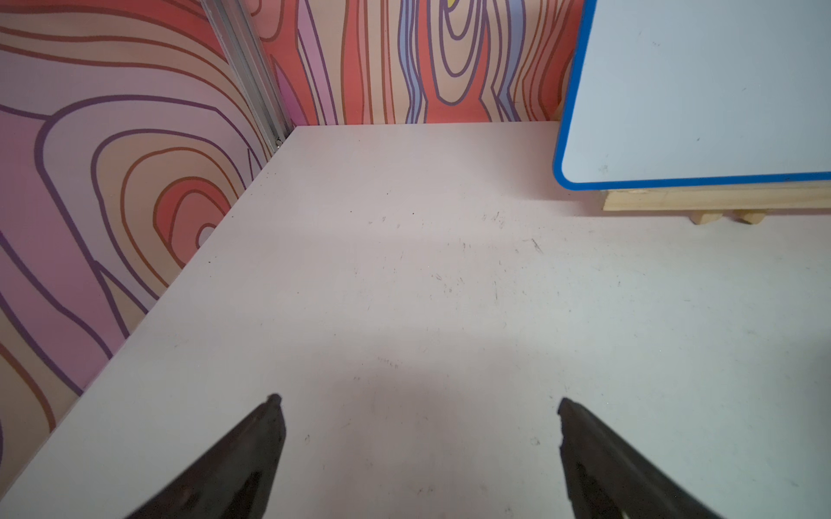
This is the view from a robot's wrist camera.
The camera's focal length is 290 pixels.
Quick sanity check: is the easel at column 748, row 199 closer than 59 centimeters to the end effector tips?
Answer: yep
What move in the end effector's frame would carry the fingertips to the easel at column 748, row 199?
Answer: 22.9 centimeters to the right / 3.1 centimeters up / 13.2 centimeters forward
